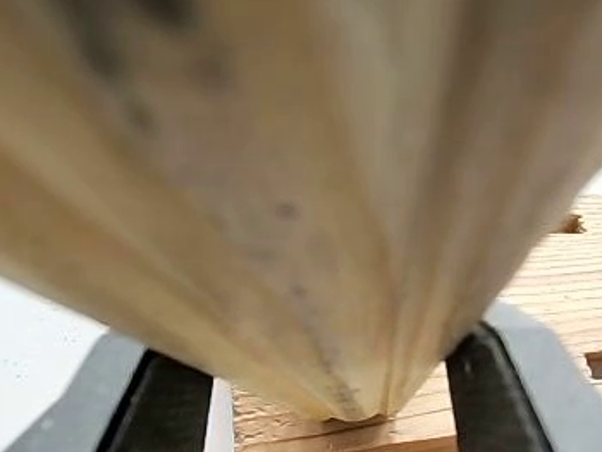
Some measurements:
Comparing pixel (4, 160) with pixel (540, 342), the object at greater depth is pixel (540, 342).
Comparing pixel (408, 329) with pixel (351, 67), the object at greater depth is pixel (408, 329).
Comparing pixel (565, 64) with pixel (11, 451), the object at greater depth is pixel (11, 451).
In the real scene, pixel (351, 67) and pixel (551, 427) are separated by 4.6 centimeters, point to point.
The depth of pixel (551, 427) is 5.6 centimeters.
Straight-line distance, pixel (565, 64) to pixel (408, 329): 3.8 centimeters.
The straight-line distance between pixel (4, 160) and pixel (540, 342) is 6.4 centimeters.
